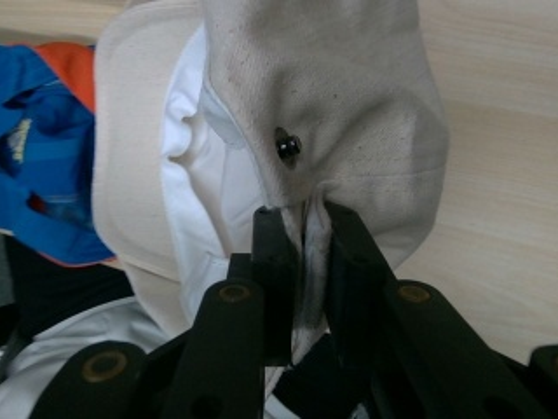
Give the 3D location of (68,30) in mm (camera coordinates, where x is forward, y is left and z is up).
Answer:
(301, 171, 145)

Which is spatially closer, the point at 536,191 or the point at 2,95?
the point at 536,191

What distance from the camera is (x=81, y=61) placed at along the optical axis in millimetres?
268

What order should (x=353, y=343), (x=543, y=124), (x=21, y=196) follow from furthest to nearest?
(x=21, y=196) > (x=543, y=124) > (x=353, y=343)

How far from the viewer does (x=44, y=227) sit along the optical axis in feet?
1.004

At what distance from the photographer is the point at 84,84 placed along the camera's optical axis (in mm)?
269

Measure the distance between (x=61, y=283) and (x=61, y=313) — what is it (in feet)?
0.115

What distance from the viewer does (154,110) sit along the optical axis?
0.856 ft

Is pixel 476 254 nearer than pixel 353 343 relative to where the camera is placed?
No

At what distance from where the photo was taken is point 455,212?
0.261m

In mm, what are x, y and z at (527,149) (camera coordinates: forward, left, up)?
(242, -157, 38)

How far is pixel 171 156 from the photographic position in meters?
0.260

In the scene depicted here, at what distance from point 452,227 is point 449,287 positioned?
44 millimetres

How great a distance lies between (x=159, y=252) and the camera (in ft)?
0.963

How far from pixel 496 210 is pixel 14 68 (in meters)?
0.359

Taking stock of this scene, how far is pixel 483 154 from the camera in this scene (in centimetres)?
24.9

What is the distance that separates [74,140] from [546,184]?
0.328 m

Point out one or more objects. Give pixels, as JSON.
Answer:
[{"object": "white cap", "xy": [319, 112]}]
